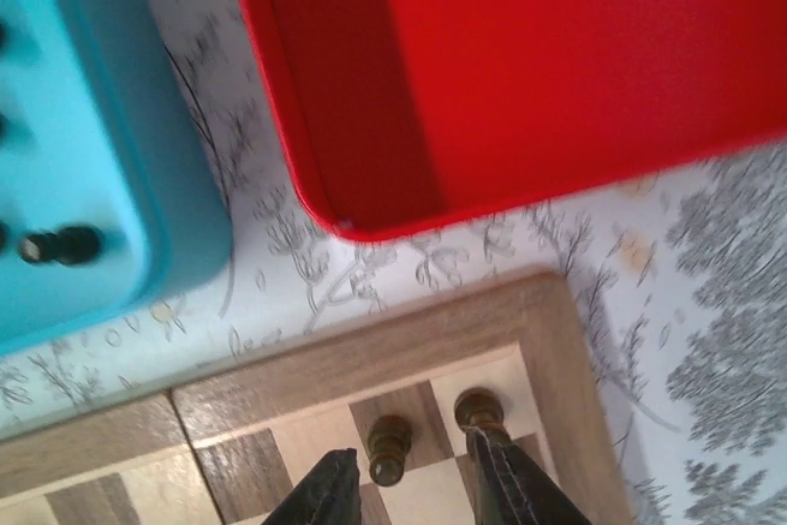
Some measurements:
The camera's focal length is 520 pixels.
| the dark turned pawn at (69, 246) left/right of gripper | left |
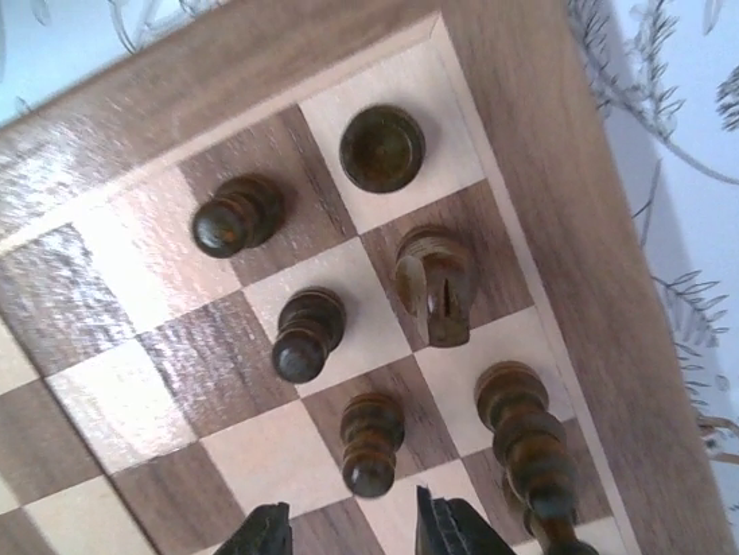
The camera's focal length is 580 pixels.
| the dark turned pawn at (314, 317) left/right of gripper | left |
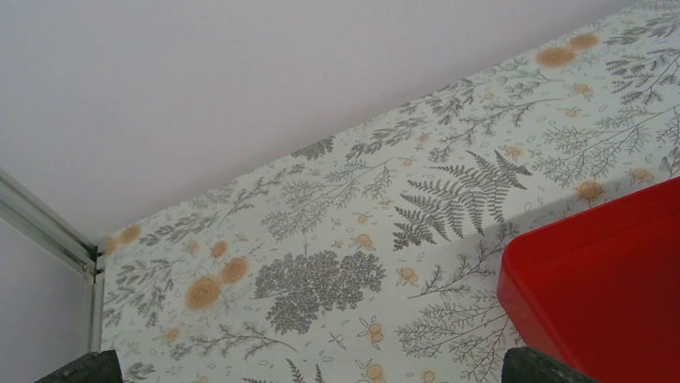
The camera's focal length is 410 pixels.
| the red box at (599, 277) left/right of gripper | right |
